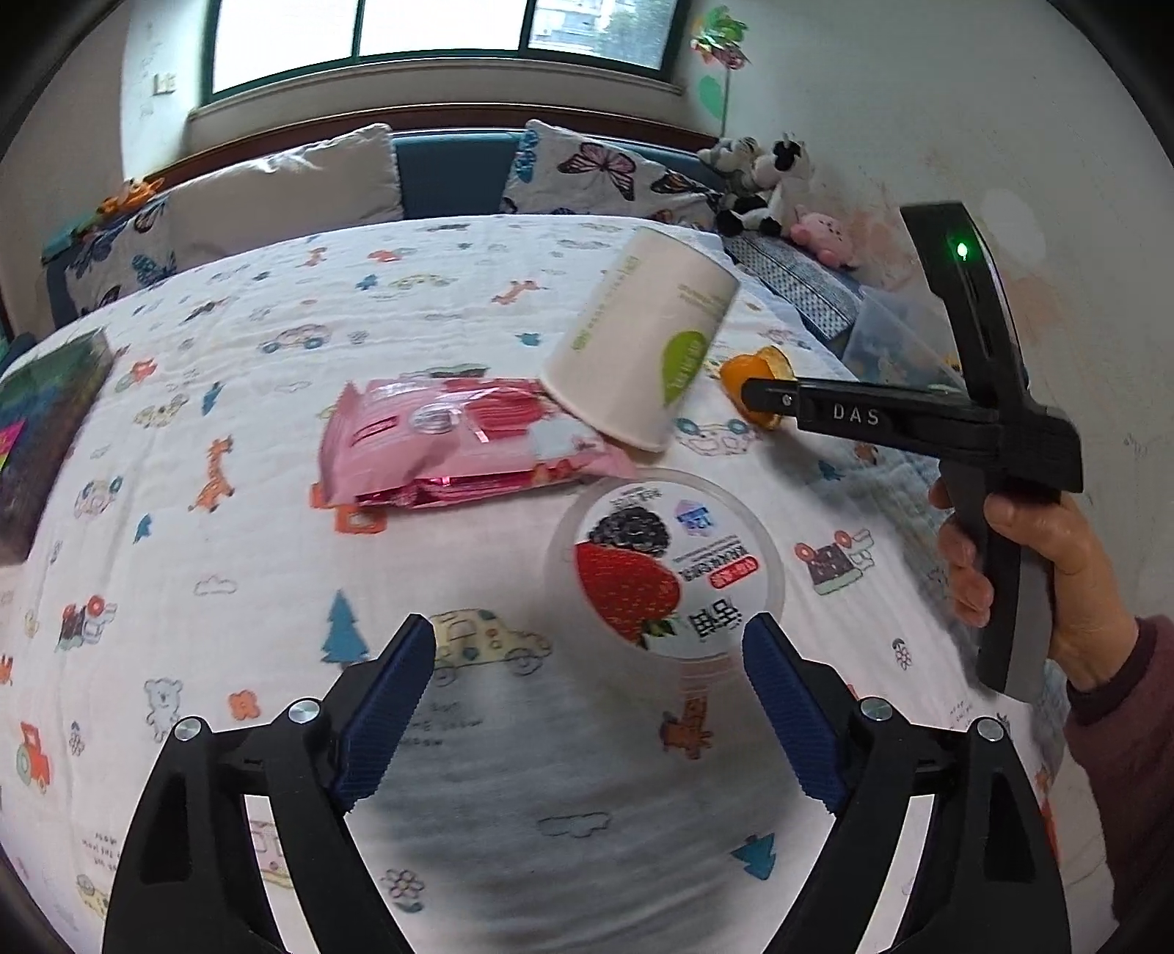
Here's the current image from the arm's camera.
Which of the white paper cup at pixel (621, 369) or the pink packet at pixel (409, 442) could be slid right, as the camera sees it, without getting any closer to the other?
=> the white paper cup
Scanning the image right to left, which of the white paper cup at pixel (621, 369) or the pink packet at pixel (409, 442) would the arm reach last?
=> the pink packet
